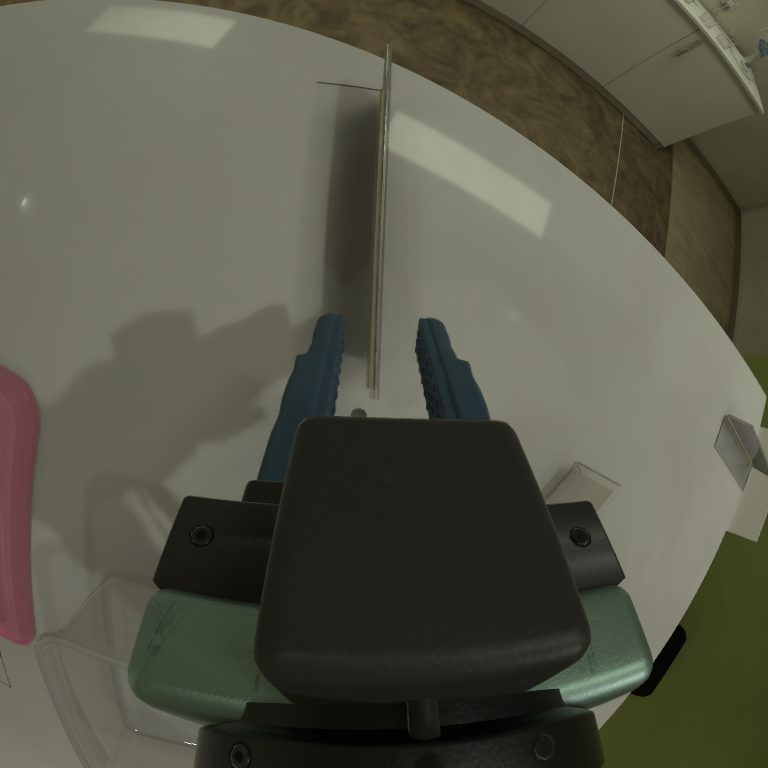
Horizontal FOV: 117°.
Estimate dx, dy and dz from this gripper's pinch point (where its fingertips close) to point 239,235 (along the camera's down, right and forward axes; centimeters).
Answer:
(-6.2, -8.1, 2.7)

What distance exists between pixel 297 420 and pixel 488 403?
0.174 meters

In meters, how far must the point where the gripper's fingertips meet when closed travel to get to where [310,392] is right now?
0.066

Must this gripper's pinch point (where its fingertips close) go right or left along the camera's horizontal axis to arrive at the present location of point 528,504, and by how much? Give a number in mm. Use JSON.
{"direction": "right", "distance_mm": 18}

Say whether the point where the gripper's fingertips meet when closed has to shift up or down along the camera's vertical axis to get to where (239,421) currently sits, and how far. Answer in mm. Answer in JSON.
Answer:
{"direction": "down", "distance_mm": 45}

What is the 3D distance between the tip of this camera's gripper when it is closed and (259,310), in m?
0.079

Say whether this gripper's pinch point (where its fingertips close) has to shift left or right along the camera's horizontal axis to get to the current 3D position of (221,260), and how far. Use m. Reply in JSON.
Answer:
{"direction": "left", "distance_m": 0.091}

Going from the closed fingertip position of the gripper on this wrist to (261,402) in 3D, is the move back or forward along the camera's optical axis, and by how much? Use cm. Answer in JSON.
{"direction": "forward", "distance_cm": 4.1}

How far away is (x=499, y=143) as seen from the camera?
0.748ft

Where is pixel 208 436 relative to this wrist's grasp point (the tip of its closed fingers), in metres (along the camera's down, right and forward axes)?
(0.054, -0.101, 0.034)

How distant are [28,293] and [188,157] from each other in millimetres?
136

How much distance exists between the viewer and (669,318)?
0.292 metres

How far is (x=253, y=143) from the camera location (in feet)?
0.616

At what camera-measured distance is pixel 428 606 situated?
0.095 feet

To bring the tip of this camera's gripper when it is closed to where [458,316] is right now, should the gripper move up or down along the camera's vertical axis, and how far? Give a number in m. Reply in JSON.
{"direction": "up", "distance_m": 0.020}

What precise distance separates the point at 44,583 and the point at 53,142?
32.1cm

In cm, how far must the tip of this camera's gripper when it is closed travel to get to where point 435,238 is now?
9.5

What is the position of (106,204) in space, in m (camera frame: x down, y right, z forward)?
(-0.110, -0.170, 0.168)

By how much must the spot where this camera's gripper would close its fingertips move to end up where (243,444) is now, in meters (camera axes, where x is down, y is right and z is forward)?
(0.058, -0.080, 0.040)

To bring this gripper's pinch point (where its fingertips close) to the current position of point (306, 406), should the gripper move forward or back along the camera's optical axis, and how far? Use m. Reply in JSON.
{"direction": "back", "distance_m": 0.063}
